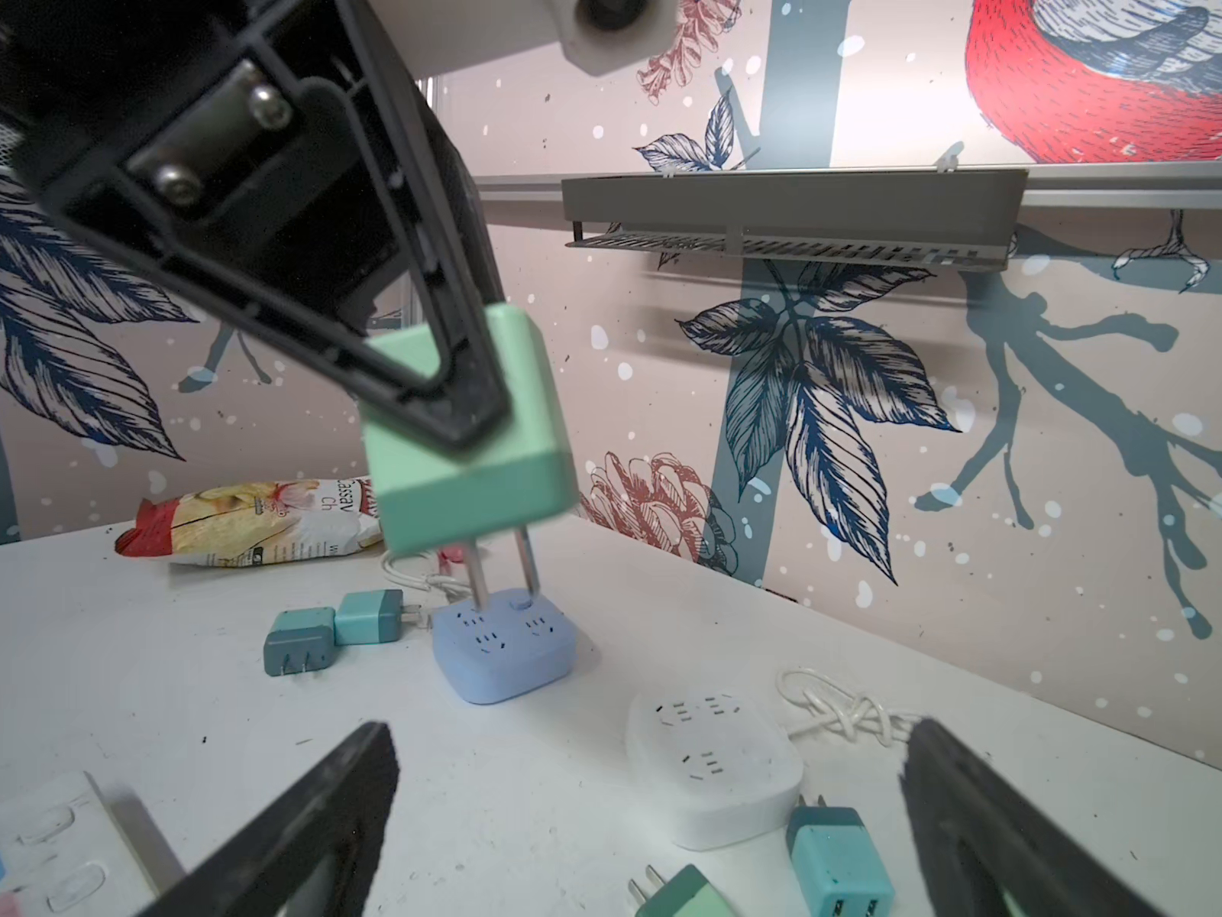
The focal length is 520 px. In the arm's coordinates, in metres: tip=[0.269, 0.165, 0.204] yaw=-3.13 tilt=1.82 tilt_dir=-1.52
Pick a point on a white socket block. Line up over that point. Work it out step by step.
White socket block: at (716, 762)
Spot straight below the gripper: below the image
Gap right in the image ≈ 0.069 m
Gap up in the image ≈ 0.186 m
Image right, in the arm's axes = (cos(yaw), sin(yaw)) = (cos(-3.13), sin(-3.13)) = (-1.000, -0.012)
Image up, in the arm's axes = (-sin(yaw), cos(yaw)) = (0.012, -1.000)
Move = gap right × image right + gap up × image up = 0.069 × (-1.000, -0.012) + 0.186 × (0.012, -1.000) = (-0.067, -0.187) m
Goal = tip + move = (0.269, 0.165) + (-0.067, -0.187) = (0.202, -0.022) m
Length of the move = √((-0.067)² + (-0.187)²) = 0.199 m
Lined up to begin with (within 0.02 m)? 0.199 ≥ 0.02, so no
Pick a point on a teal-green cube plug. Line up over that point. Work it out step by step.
Teal-green cube plug: at (370, 616)
Spot straight below the gripper: below the image
Gap right in the image ≈ -0.197 m
Gap up in the image ≈ 0.299 m
Image right, in the arm's axes = (cos(yaw), sin(yaw)) = (cos(-3.13), sin(-3.13)) = (-1.000, -0.012)
Image up, in the arm's axes = (-sin(yaw), cos(yaw)) = (0.012, -1.000)
Move = gap right × image right + gap up × image up = -0.197 × (-1.000, -0.012) + 0.299 × (0.012, -1.000) = (0.201, -0.297) m
Goal = tip + move = (0.269, 0.165) + (0.201, -0.297) = (0.470, -0.132) m
Length of the move = √(0.201² + (-0.297)²) = 0.359 m
Lined up to begin with (within 0.02 m)? 0.359 ≥ 0.02, so no
